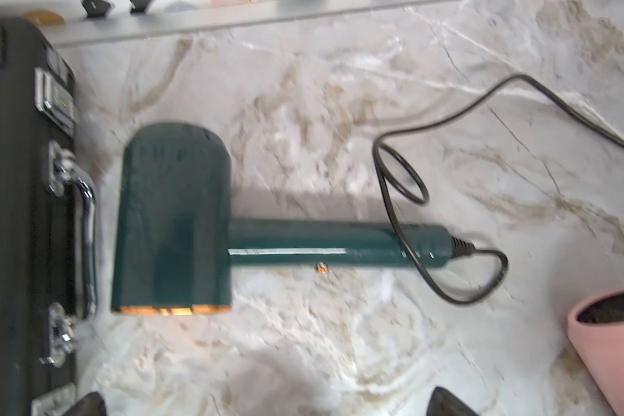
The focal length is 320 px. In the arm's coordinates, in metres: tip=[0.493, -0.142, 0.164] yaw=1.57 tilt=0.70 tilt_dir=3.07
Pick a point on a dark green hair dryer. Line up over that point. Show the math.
Dark green hair dryer: at (180, 245)
Going straight down, the gripper lands at: (255, 345)
Error right in the picture ≈ -0.047 m
Error up in the picture ≈ 0.061 m
Picture right, in the arm's axes = (cos(yaw), sin(yaw)) = (cos(1.57), sin(1.57)) = (0.001, 1.000)
Picture up, in the arm's axes = (-sin(yaw), cos(yaw)) = (-1.000, 0.001)
Move = error right × picture right + error up × picture up = -0.047 × (0.001, 1.000) + 0.061 × (-1.000, 0.001) = (-0.061, -0.047) m
Target = tip + move = (0.493, -0.142) + (-0.061, -0.047) = (0.432, -0.189) m
Length of the move = √((-0.061)² + (-0.047)²) = 0.077 m
Already lined up (within 0.02 m)? 0.077 ≥ 0.02, so no
